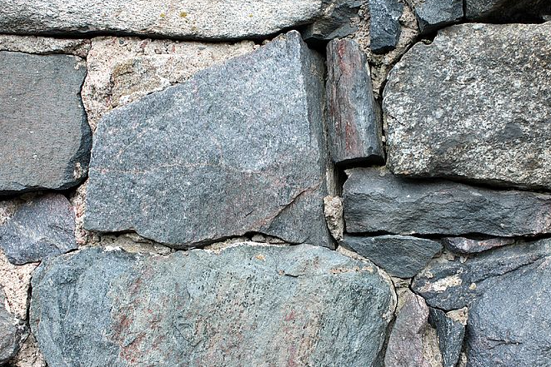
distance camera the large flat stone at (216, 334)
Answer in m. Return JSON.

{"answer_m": 1.152}

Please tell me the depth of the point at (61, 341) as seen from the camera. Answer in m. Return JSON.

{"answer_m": 1.175}

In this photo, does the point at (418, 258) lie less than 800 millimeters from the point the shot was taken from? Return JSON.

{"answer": false}

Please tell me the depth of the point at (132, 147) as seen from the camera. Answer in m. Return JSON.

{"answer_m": 1.185}

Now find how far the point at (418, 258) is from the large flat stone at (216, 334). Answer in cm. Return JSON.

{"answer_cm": 27.2}

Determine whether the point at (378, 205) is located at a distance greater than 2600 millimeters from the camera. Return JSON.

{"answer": false}

